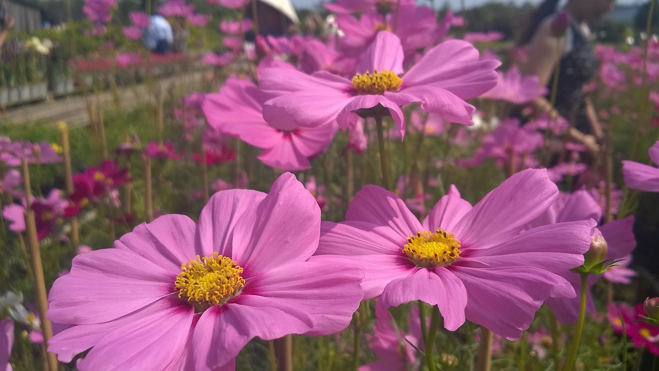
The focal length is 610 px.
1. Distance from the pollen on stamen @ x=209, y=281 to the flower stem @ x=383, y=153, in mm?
about 68 mm
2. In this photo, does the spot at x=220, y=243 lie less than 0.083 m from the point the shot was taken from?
no
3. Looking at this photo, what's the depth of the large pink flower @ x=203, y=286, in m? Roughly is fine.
about 0.17 m
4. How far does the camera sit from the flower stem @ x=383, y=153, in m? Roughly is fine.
about 0.20 m
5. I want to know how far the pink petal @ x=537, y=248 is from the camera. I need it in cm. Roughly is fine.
about 16 cm
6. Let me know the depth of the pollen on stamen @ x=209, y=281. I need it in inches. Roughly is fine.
about 7 in
